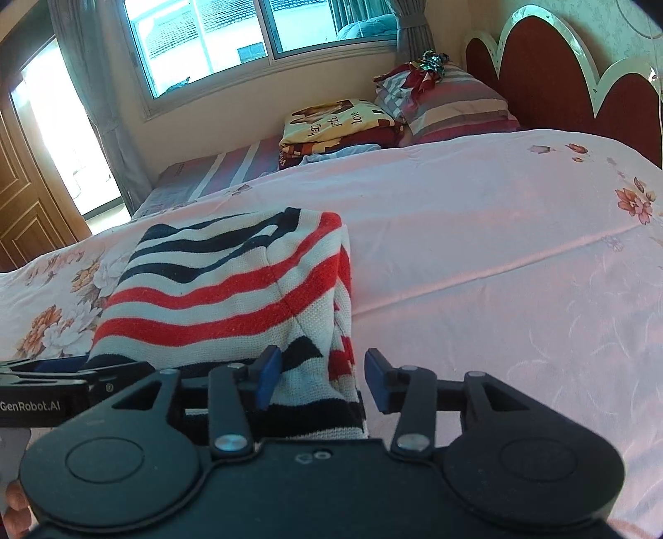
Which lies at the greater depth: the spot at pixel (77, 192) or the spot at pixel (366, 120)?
The spot at pixel (77, 192)
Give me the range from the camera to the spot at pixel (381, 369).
Around 10.2 cm
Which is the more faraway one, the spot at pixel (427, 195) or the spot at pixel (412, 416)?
The spot at pixel (427, 195)
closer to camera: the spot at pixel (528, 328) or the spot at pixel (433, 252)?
The spot at pixel (528, 328)
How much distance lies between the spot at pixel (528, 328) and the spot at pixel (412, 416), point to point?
Around 16.0 cm
